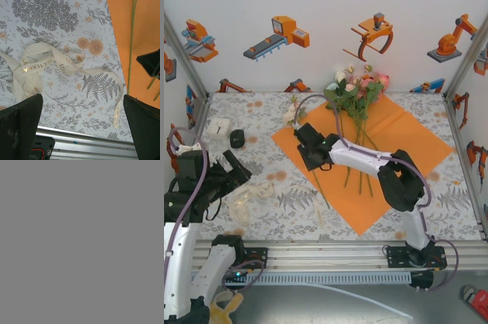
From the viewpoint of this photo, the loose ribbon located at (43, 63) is 12.1 in away.
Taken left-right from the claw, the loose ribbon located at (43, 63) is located 3.7 in left.
